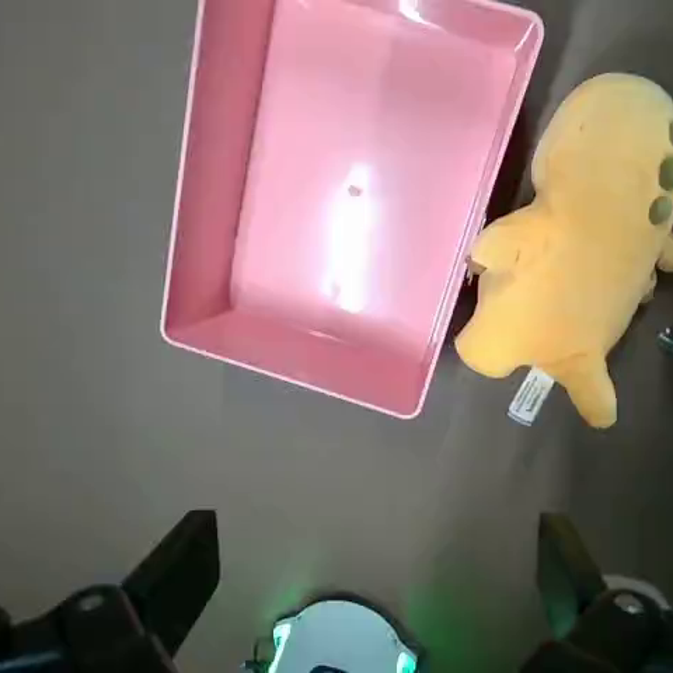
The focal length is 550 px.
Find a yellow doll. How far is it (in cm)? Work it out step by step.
Pixel: (568, 262)
Edge pixels: (530, 365), (657, 85)
Apparent size = √((657 − 530)² + (365 − 85)²) = 307 px
Physical size ≈ 22.4 cm
Depth = focal length × physical size / apparent size = 550 × 22.4 / 307 = 40.1 cm
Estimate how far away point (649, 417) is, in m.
0.55
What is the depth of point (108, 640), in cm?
8.1
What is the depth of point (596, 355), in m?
0.42
